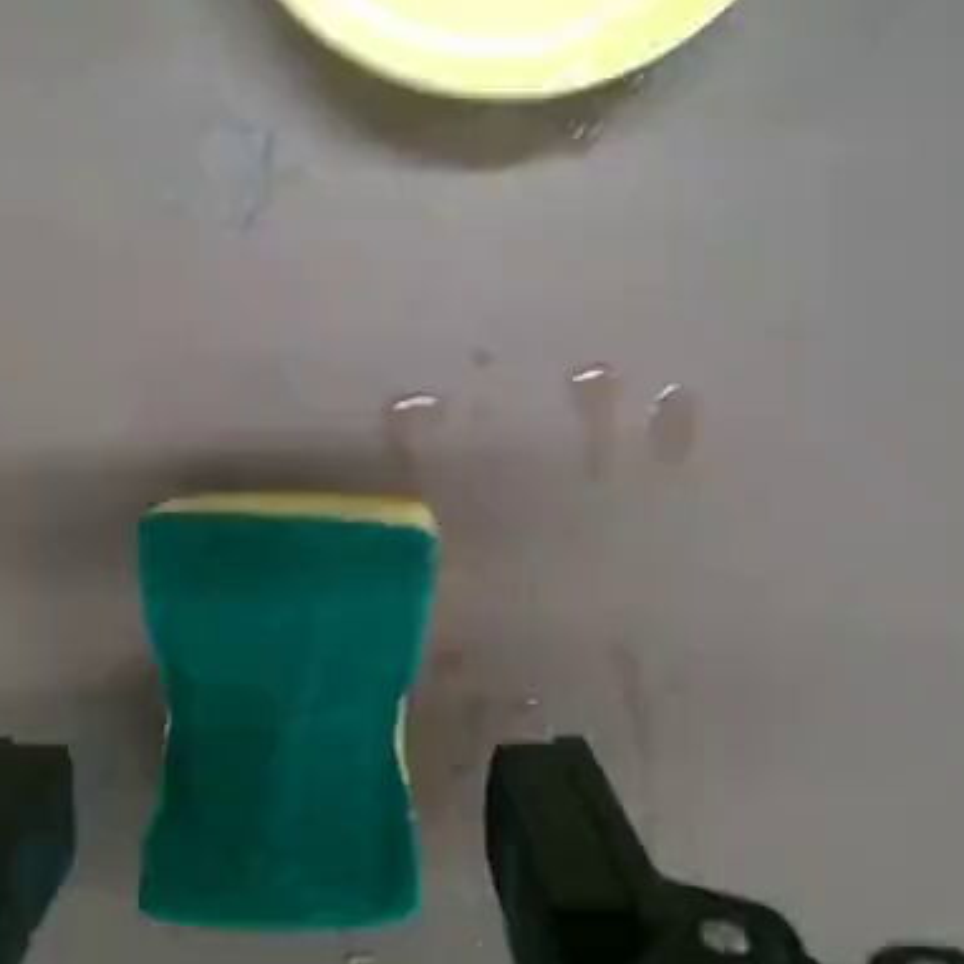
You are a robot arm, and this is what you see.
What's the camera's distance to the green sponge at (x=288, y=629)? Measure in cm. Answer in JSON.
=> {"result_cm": 21.9}
